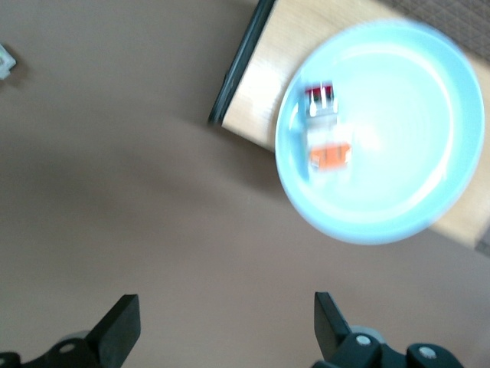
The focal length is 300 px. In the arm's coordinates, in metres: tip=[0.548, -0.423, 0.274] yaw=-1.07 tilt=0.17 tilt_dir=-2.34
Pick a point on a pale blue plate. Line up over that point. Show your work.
Pale blue plate: pixel (407, 88)
Where the gripper would land: (230, 182)
Gap right in the picture ≈ 0.161 m
Gap up in the picture ≈ 0.117 m
Picture right, in the arm's axes = (cos(yaw), sin(yaw)) = (cos(-1.07), sin(-1.07)) = (0.480, -0.877)
Picture up, in the arm's axes = (-sin(yaw), cos(yaw)) = (0.877, 0.480)
Move = gap right × picture right + gap up × picture up = 0.161 × (0.480, -0.877) + 0.117 × (0.877, 0.480) = (0.180, -0.085) m
Goal = tip + move = (0.548, -0.423) + (0.180, -0.085) = (0.728, -0.508) m
Distance to move = √(0.180² + (-0.085)²) = 0.199 m
Lined up before the move (within 0.02 m)? 0.199 ≥ 0.02, so no
